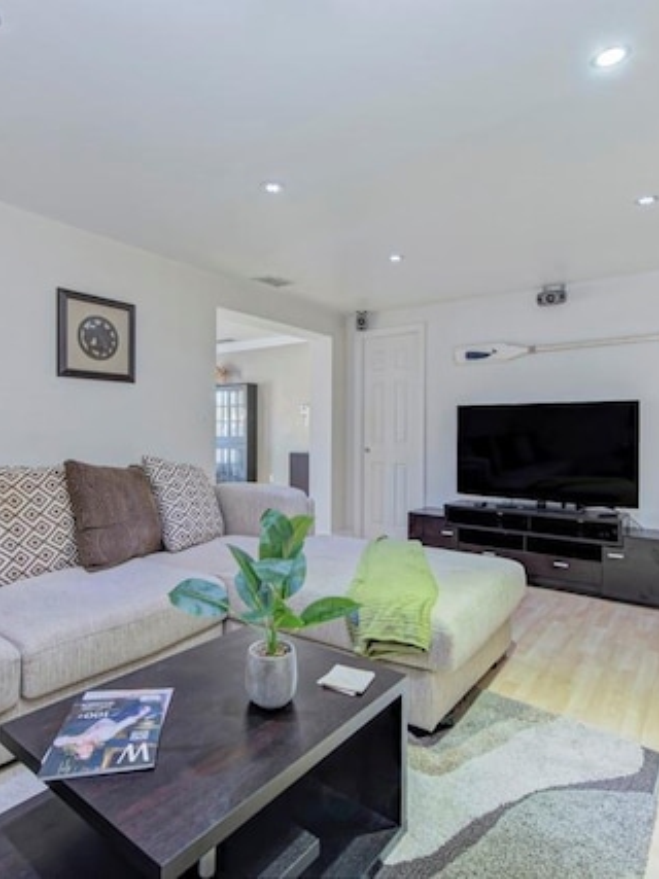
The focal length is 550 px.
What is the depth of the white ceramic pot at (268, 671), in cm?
126.9
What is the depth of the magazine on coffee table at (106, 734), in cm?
115.4
